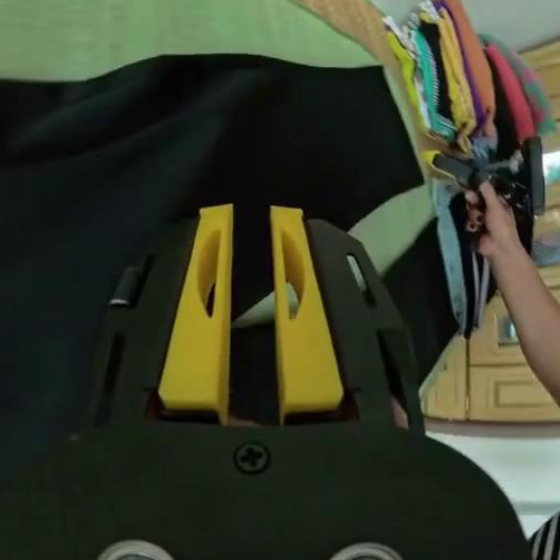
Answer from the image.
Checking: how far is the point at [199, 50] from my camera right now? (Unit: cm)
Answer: 24.5 centimetres
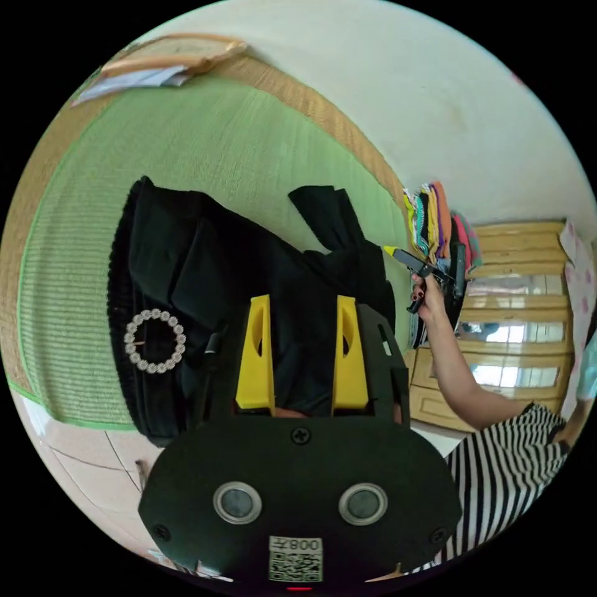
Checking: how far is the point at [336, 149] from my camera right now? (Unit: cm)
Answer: 40.3 centimetres
